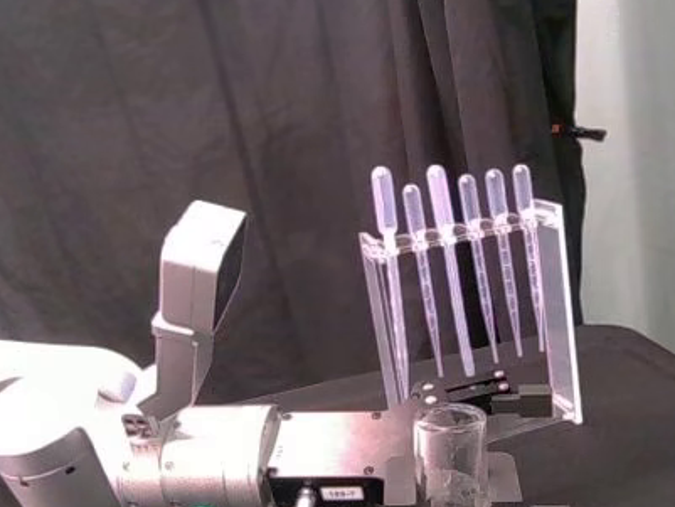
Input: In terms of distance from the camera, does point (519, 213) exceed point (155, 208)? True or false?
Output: False
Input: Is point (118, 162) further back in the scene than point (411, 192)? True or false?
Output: True
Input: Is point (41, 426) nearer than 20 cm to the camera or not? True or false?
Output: False
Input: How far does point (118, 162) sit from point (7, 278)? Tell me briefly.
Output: About 33.0 cm apart.
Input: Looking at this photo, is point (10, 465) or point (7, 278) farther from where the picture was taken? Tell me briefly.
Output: Point (7, 278) is more distant.
